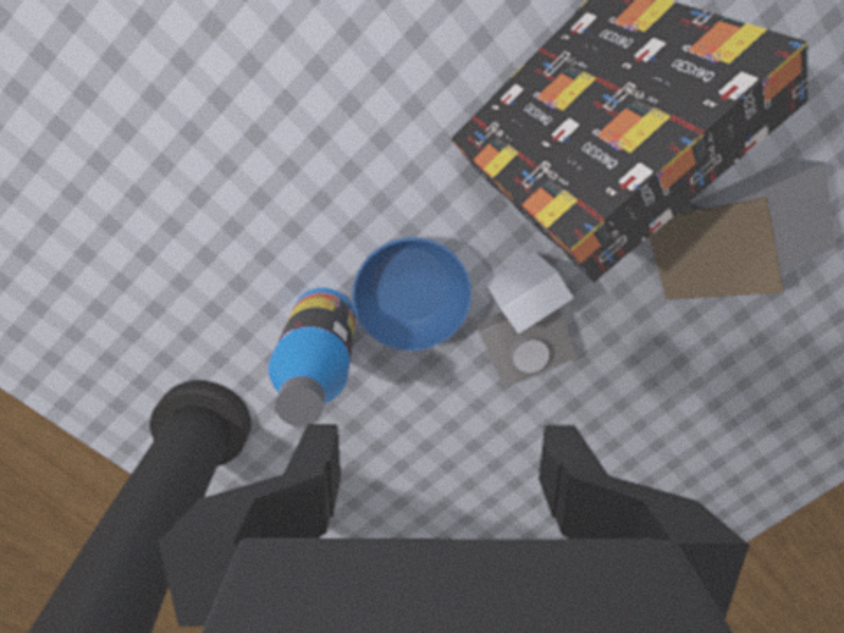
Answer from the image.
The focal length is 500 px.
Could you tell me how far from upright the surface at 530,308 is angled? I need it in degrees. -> 90
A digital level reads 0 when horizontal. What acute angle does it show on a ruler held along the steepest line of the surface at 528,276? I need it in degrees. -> 90
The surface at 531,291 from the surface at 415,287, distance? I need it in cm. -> 10.4
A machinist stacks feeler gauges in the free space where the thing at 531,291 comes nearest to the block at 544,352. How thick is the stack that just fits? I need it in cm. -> 0.6
